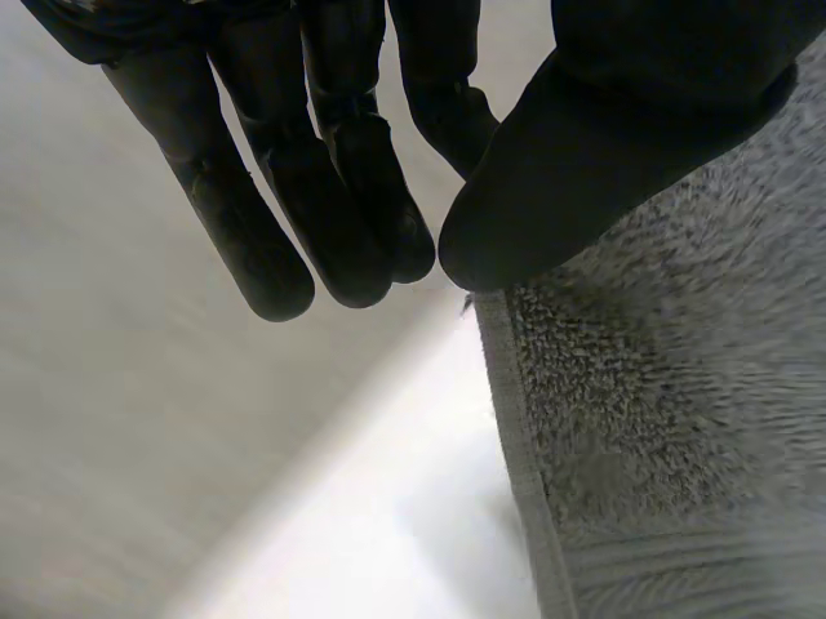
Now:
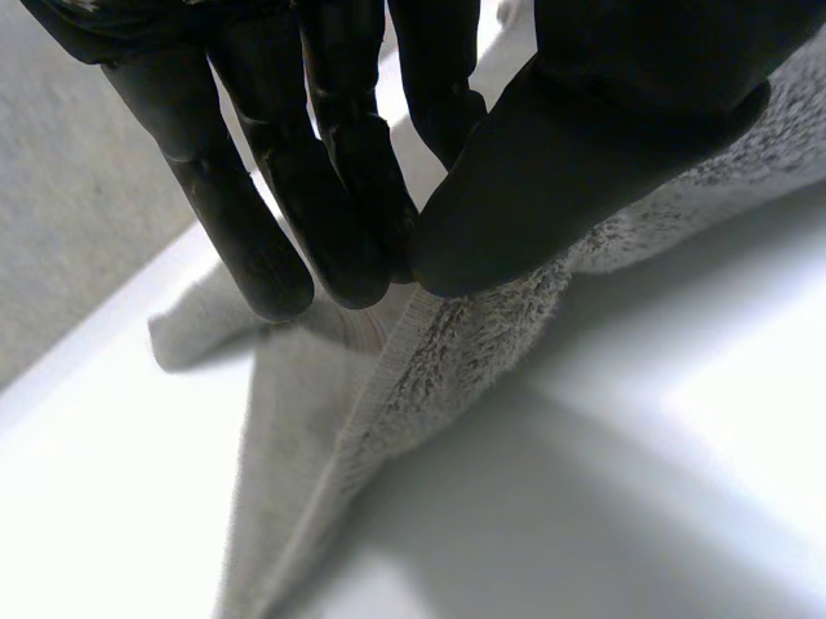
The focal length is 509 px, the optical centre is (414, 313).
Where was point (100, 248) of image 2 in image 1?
[286, 431]
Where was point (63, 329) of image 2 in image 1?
[254, 519]
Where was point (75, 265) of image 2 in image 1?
[264, 452]
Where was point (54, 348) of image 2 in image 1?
[248, 543]
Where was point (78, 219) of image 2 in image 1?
[267, 406]
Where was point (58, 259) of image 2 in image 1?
[250, 449]
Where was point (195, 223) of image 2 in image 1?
[374, 394]
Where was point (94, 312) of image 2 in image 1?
[284, 501]
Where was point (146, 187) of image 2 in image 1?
[328, 364]
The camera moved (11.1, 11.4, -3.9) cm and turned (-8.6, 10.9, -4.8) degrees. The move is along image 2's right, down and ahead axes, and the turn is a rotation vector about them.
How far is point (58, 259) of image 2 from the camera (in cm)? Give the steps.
Same point in image 1: (250, 449)
Lens distortion: small
Corrected for the turn = (250, 449) rotated by (8.6, -10.9, 4.8) degrees = (132, 359)
Shift in y = 359 - 259 = 100 px
Pixels from centre = 359 - 313 = 46 px
Depth = (focal length * move down - pixels from centre * move ahead) / shift = (509 * 11.4 - 46 * (-3.9)) / 100 = (5802.6 - (-179.4)) / 100 = 5982 / 100 = 59.8 cm
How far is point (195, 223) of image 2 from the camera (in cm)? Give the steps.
Same point in image 1: (374, 394)
Lens distortion: small
Corrected for the turn = (374, 394) rotated by (8.6, -10.9, 4.8) degrees = (271, 310)
Shift in y = 310 - 223 = 87 px
Pixels from centre = 310 - 313 = -3 px
Depth = (focal length * move down - pixels from centre * move ahead) / shift = (509 * 11.4 - (-3) * (-3.9)) / 87 = (5802.6 - 11.7) / 87 = 5790.9 / 87 = 66.6 cm
